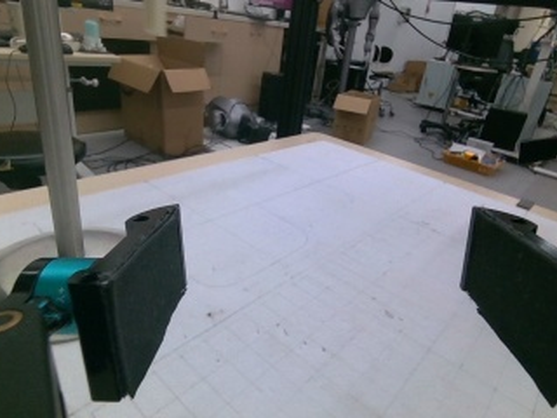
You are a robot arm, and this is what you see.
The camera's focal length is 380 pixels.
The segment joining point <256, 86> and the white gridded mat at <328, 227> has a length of 3120 mm.
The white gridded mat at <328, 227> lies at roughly 438 mm from the camera.
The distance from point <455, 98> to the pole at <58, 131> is 4229 mm.
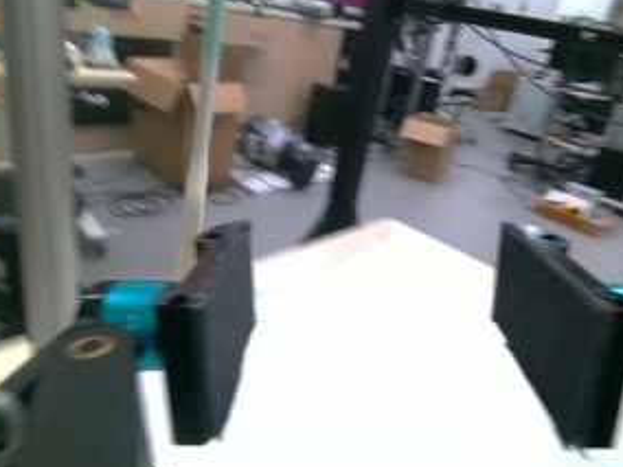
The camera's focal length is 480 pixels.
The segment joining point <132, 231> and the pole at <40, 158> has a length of 1828 mm.
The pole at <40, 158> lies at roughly 177 mm from the camera.
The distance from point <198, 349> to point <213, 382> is 7 mm.
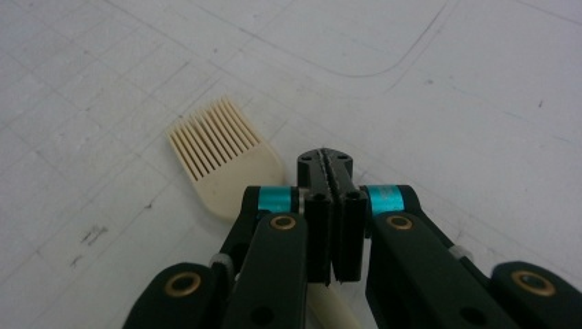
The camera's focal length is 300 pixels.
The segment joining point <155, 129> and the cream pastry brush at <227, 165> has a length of 37 mm.
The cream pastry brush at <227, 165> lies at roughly 118 mm from the camera.
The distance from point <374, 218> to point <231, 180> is 64 mm.
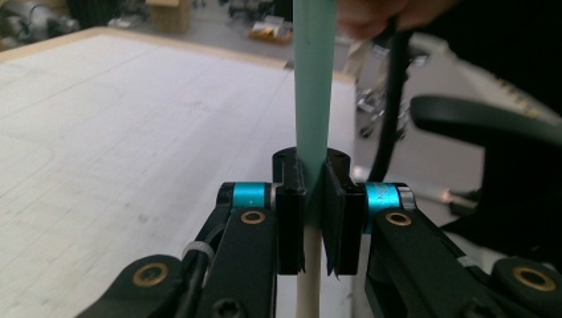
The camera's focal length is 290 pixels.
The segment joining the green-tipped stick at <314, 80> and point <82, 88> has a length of 406 mm.
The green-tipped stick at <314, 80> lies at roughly 82 mm from the camera.
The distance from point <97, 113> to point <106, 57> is 191 mm.
